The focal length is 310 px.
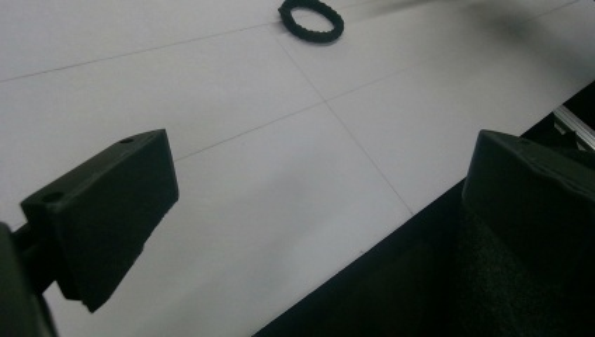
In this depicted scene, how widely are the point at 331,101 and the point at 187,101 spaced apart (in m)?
0.11

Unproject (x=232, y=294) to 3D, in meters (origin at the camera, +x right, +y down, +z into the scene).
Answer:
(-0.034, 0.065, 0.158)

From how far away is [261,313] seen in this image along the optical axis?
0.514 feet

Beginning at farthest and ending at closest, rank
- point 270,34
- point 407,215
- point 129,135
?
point 270,34 → point 407,215 → point 129,135

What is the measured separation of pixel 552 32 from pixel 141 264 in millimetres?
534

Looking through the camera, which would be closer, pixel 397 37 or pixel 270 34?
pixel 270 34

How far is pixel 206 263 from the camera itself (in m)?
0.16

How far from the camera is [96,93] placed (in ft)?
0.63

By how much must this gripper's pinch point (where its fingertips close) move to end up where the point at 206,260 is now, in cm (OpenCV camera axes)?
(-5.3, 5.4, 5.5)

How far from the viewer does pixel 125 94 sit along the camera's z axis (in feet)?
0.65

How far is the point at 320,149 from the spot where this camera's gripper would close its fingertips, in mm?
110

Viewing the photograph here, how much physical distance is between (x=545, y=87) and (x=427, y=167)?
0.22 metres

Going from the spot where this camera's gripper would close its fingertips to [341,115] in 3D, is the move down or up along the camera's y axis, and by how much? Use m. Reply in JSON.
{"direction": "up", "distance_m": 0.036}

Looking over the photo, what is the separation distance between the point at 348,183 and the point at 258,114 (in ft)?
0.26

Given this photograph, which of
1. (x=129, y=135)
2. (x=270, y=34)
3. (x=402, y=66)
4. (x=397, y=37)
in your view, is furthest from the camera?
(x=397, y=37)

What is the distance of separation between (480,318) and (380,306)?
0.07 meters

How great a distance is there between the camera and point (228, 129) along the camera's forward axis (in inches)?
8.06

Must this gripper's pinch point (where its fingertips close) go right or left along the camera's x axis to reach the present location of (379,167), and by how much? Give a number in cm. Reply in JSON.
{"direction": "right", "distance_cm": 5.5}

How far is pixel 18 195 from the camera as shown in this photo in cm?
15.4

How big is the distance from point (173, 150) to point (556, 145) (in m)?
0.34

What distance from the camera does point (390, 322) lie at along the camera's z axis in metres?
0.18

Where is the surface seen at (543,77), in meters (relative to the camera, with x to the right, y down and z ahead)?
(0.277, -0.102, 0.340)

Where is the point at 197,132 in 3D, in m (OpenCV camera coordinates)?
(-0.065, -0.023, 0.198)

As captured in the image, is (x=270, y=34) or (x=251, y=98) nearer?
(x=251, y=98)

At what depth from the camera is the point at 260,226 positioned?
0.18 metres

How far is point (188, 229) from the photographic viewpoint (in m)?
0.17
